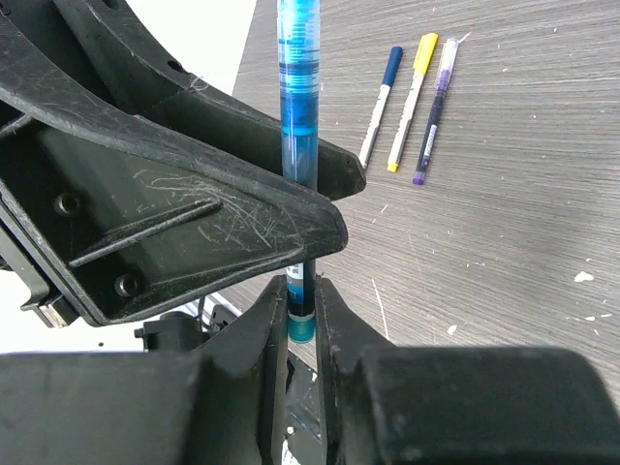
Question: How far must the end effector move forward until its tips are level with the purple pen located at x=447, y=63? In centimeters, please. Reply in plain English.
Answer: The approach depth from the fingertips to the purple pen located at x=447, y=63 is about 27.8 centimeters.

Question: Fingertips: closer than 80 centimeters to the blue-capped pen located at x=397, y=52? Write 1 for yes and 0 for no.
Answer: 1

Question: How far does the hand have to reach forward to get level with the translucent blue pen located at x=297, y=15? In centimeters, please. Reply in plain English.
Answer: Counting only the direction the gripper points, the translucent blue pen located at x=297, y=15 is ahead of the jaw tips by 1.0 centimeters.

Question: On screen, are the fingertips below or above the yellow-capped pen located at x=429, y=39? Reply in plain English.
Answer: In the shot, the fingertips are below the yellow-capped pen located at x=429, y=39.

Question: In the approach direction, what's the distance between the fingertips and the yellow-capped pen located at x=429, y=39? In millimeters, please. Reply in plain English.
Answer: The gripper's remaining advance to be level with the yellow-capped pen located at x=429, y=39 is 309 millimeters.

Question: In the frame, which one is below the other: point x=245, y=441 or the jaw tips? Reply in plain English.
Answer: Point x=245, y=441 appears below the jaw tips in the frame.

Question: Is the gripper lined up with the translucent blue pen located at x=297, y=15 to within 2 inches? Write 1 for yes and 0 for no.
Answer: 0

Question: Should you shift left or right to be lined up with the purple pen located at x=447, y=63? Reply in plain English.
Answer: The lateral correction needed for the purple pen located at x=447, y=63 is to the right.

